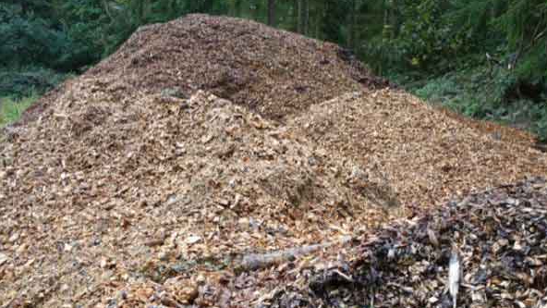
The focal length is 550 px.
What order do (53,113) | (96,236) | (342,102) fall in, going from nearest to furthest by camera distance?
(96,236)
(53,113)
(342,102)

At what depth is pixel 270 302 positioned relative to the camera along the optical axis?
2.17m

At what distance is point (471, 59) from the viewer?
11255mm

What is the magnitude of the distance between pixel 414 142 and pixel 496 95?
3779 mm

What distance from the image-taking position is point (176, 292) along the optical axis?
2582mm

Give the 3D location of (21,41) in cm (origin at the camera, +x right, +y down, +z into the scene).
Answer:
(-819, -366, 1795)

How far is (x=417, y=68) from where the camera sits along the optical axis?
12.2m

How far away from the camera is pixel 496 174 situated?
5181 millimetres

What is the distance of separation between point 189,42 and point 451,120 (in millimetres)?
3842

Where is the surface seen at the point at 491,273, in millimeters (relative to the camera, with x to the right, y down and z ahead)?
(822, 451, 2100)

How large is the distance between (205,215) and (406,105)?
3.93 metres

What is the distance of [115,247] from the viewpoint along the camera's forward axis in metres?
3.10

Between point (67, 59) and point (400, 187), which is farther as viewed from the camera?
point (67, 59)

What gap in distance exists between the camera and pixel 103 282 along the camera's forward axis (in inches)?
107

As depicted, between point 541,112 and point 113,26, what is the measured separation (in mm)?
13758

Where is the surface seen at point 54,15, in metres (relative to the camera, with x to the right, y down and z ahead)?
(-7.98, -5.04, 20.11)

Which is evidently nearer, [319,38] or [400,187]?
[400,187]

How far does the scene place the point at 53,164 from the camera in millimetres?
4338

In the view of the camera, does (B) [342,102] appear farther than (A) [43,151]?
Yes

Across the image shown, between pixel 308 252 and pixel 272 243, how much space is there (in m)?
0.32

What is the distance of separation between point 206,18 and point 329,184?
5714 millimetres

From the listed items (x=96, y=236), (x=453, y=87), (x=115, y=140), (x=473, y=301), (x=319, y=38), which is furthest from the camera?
(x=319, y=38)

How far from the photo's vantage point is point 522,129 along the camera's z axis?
25.3 ft
